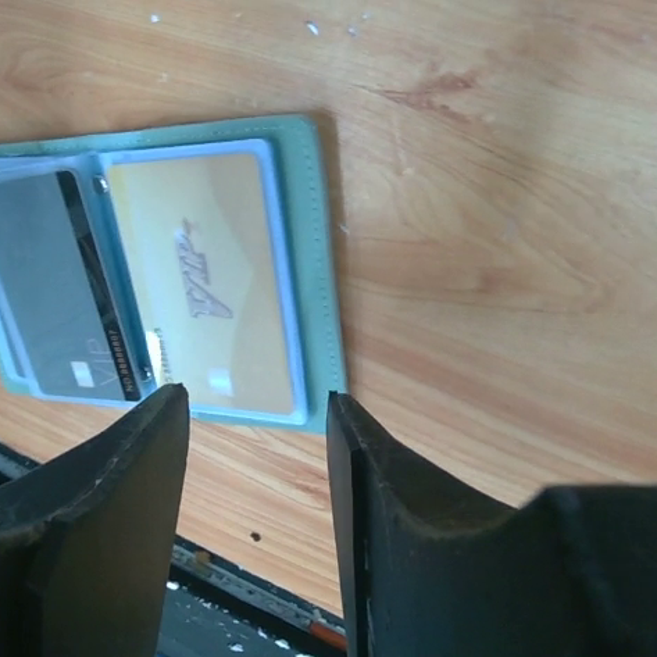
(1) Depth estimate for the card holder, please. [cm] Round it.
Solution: Approximately 20cm.
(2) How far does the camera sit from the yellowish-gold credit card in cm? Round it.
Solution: Approximately 18cm.
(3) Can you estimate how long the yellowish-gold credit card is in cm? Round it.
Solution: Approximately 9cm.
